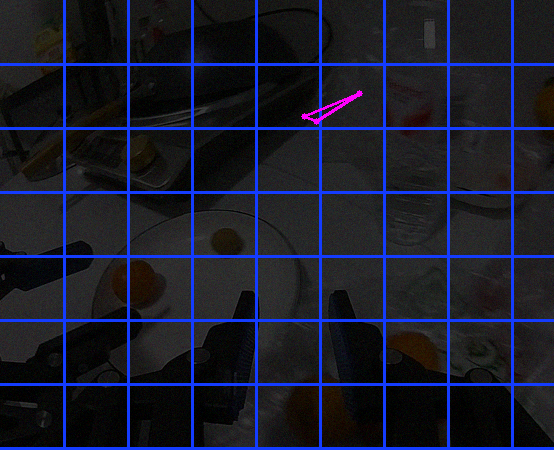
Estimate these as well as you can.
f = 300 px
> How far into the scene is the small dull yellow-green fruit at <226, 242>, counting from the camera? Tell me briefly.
Depth: 0.264 m.
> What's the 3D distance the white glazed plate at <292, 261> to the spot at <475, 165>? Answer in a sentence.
The distance is about 0.217 m.
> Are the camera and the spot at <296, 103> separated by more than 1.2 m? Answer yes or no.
no
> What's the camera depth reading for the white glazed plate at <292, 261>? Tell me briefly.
Approximately 0.232 m.
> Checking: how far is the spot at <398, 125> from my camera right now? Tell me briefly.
Looks like 0.206 m.
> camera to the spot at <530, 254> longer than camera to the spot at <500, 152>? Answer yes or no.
no
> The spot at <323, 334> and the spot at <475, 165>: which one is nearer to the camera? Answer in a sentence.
The spot at <323, 334> is nearer.
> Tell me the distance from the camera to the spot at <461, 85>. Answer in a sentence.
That's 0.170 m.
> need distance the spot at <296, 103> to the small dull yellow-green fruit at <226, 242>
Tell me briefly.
Approximately 0.351 m.
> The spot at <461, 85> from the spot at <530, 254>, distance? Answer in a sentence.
They're about 0.132 m apart.
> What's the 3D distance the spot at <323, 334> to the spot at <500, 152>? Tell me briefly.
~0.262 m
